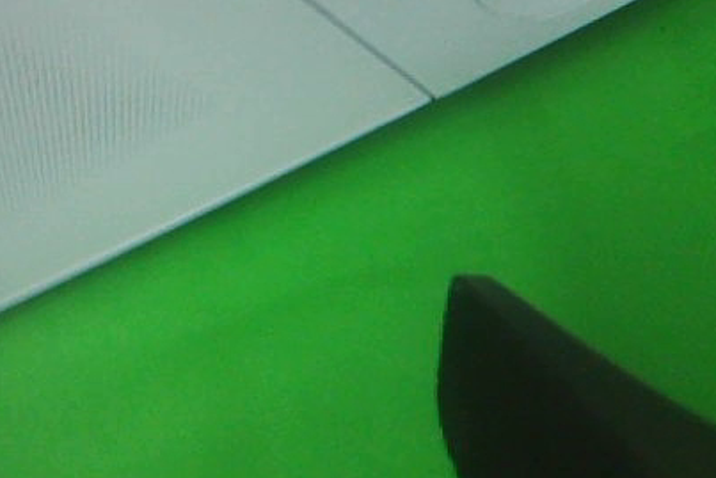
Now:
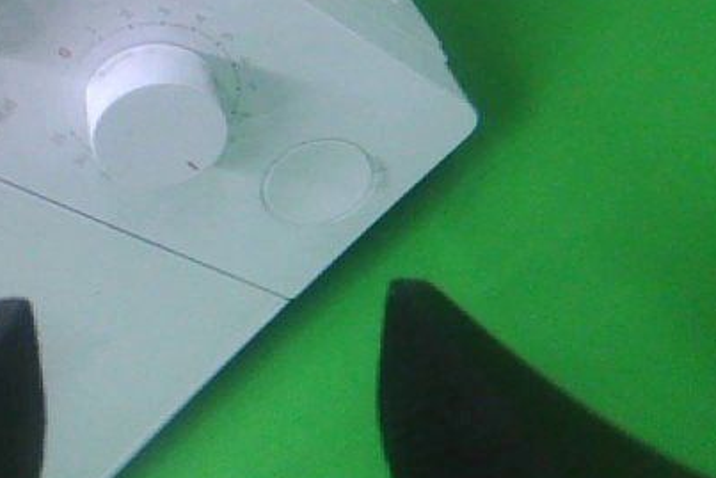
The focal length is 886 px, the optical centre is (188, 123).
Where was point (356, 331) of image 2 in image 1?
[500, 144]
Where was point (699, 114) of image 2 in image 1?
out of view
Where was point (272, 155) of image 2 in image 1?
out of view
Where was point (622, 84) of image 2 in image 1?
out of view
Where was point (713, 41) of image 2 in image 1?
out of view
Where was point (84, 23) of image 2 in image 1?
out of view
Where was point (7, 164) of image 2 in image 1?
out of view
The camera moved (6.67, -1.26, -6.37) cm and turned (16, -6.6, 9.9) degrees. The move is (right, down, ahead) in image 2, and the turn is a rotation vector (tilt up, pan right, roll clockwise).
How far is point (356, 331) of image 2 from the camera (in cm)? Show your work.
Match in image 1: (500, 144)
Lens distortion: small
Corrected for the turn = (500, 144) rotated by (-16, 6.6, -9.9) degrees = (657, 337)
Shift in x = 657 - 356 = 301 px
Pixels from centre = 657 - 188 = 469 px
Depth = (focal length × move right - pixels from centre × move ahead) / shift = (886 × 6.67 - 469 × (-6.37)) / 301 = (5909.62 - (-2987.53)) / 301 = 8897.15 / 301 = 29.6 cm
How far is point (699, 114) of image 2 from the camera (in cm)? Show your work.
Match in image 1: out of view, so can't triangulate
Estimated depth ≈ 23.7 cm
